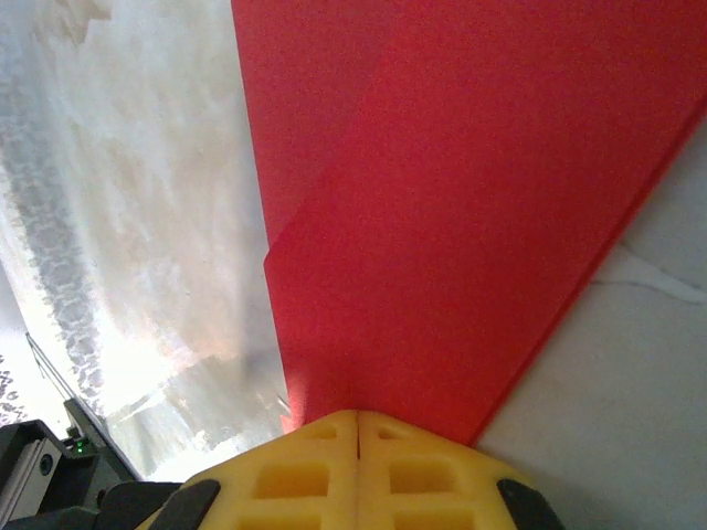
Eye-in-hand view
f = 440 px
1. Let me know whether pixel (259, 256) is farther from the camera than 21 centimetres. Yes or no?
no
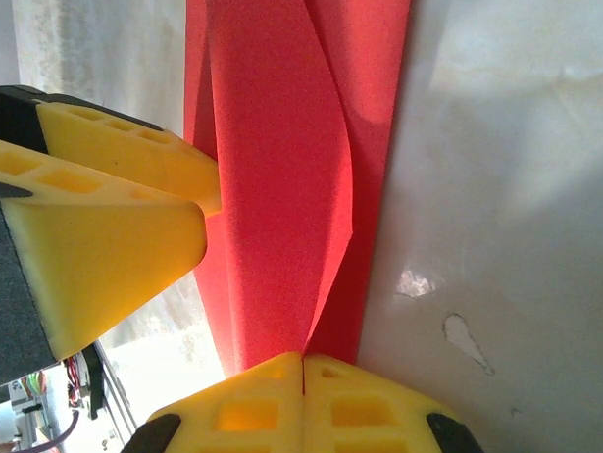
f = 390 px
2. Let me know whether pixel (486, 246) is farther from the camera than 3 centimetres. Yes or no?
yes
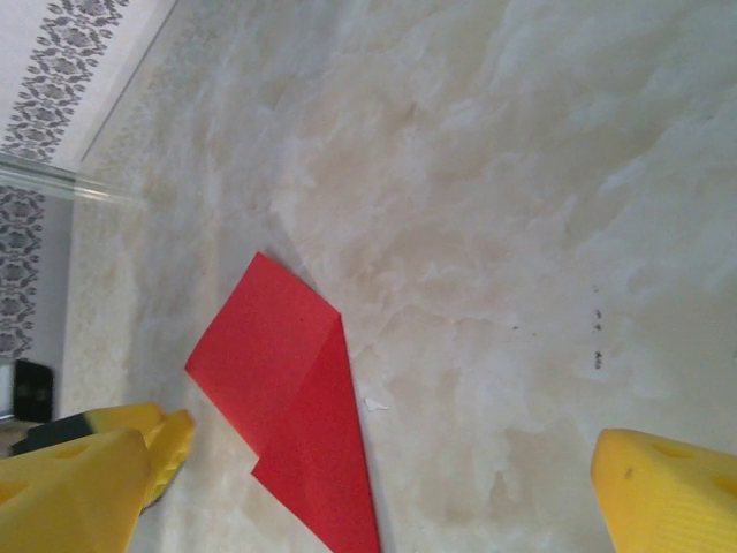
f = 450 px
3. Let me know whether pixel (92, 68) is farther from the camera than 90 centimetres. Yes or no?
no
